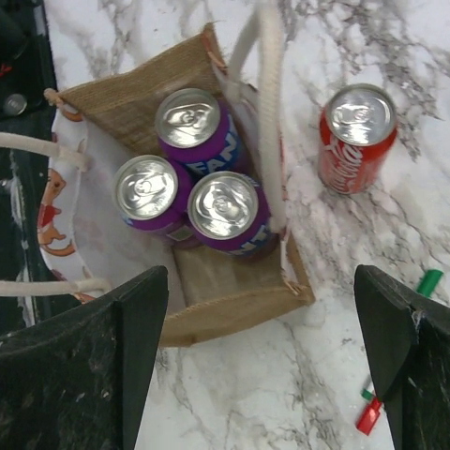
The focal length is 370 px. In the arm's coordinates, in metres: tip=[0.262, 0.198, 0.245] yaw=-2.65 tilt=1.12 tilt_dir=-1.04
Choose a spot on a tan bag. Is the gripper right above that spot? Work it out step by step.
Tan bag: pixel (217, 302)
Going straight down, the gripper lands at: (277, 286)
Offset right in the image ≈ -0.039 m
Offset up in the image ≈ -0.009 m
Image right, in the arm's axes = (cos(yaw), sin(yaw)) = (cos(-2.65), sin(-2.65)) = (-0.882, -0.472)
Image up, in the arm's axes = (-sin(yaw), cos(yaw)) = (0.472, -0.882)
Move = offset right · image right + offset up · image up = -0.039 · (-0.882, -0.472) + (-0.009) · (0.472, -0.882) = (0.030, 0.026) m
Target = tip + move = (0.262, 0.198) + (0.030, 0.026) = (0.292, 0.224) m
Distance to move = √(0.030² + 0.026²) = 0.040 m
Lined up (within 0.02 m)? 0.040 ≥ 0.02, so no
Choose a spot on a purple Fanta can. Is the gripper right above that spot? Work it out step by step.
Purple Fanta can: pixel (152, 187)
Going straight down, the gripper lands at: (277, 286)
Offset right in the image ≈ -0.102 m
Offset up in the image ≈ 0.083 m
Image right, in the arm's axes = (cos(yaw), sin(yaw)) = (cos(-2.65), sin(-2.65)) = (-0.882, -0.472)
Image up, in the arm's axes = (-sin(yaw), cos(yaw)) = (0.472, -0.882)
Move = offset right · image right + offset up · image up = -0.102 · (-0.882, -0.472) + 0.083 · (0.472, -0.882) = (0.129, -0.025) m
Target = tip + move = (0.262, 0.198) + (0.129, -0.025) = (0.391, 0.173) m
Distance to move = √(0.129² + (-0.025)²) = 0.131 m
Lined up (within 0.02 m)? 0.131 ≥ 0.02, so no
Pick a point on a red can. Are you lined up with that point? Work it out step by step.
Red can: pixel (358, 119)
Going straight down, the gripper lands at: (277, 286)
Offset right in the image ≈ 0.062 m
Offset up in the image ≈ 0.130 m
Image right, in the arm's axes = (cos(yaw), sin(yaw)) = (cos(-2.65), sin(-2.65)) = (-0.882, -0.472)
Image up, in the arm's axes = (-sin(yaw), cos(yaw)) = (0.472, -0.882)
Move = offset right · image right + offset up · image up = 0.062 · (-0.882, -0.472) + 0.130 · (0.472, -0.882) = (0.007, -0.144) m
Target = tip + move = (0.262, 0.198) + (0.007, -0.144) = (0.269, 0.054) m
Distance to move = √(0.007² + (-0.144)²) = 0.144 m
Lined up (within 0.02 m)? 0.144 ≥ 0.02, so no
